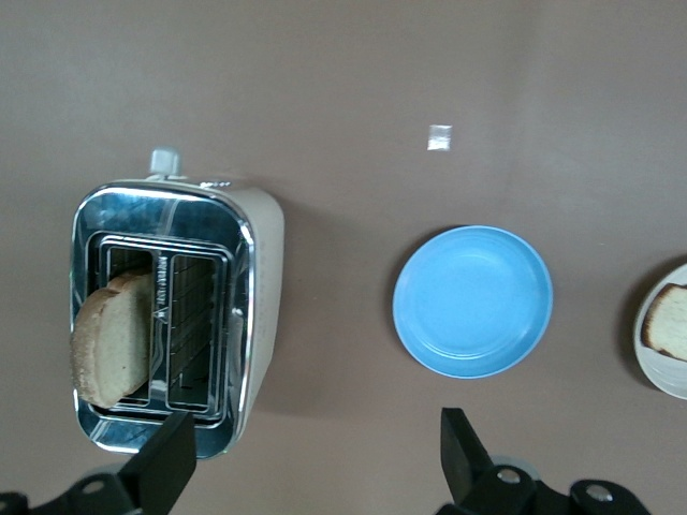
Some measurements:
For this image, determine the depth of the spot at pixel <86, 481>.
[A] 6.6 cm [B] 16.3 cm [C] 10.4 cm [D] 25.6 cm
C
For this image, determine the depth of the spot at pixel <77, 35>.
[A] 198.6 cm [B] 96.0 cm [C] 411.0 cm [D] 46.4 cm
D
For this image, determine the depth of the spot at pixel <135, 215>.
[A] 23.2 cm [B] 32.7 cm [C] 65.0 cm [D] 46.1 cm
B
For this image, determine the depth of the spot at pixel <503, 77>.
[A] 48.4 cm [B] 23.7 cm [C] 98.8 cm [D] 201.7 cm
A
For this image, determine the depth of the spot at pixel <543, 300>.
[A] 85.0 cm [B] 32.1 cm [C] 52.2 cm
C
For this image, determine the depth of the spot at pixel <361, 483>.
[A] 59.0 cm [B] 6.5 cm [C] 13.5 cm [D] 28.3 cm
A
